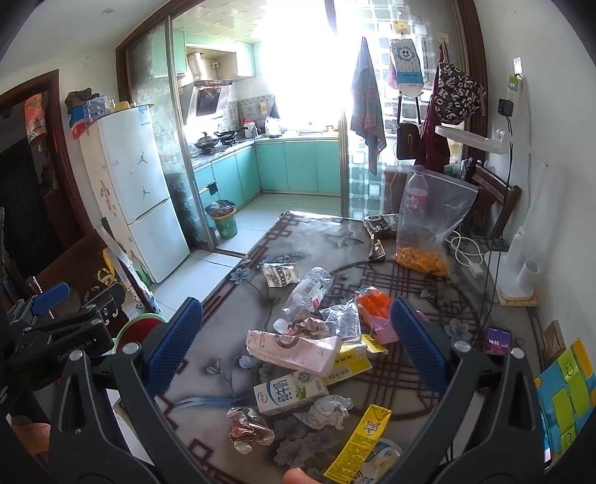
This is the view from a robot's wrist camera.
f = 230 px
Now determine: the green trash bin or the white fridge, which is farther from the camera?
green trash bin
How long is the green trash bin, measured along its longest visible side, in meters? Just the number.
0.39
